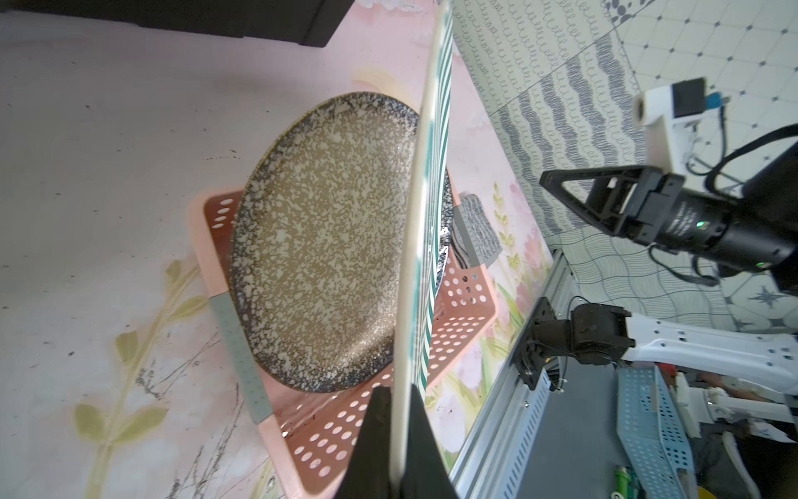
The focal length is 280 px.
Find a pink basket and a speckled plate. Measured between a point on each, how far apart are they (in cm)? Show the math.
Pink basket: pixel (311, 428), depth ≈ 25.5 cm
Speckled plate: pixel (320, 217), depth ≈ 24.1 cm
Gap in the image plane ≈ 18.0 cm
Depth gap = 25.5 - 24.1 = 1.4 cm
Distance = √(gap in the image plane² + depth gap²) = √(18.0² + 1.4²) = 18.1 cm
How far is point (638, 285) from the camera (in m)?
0.680
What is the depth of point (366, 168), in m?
0.269
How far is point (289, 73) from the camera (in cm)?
34.7
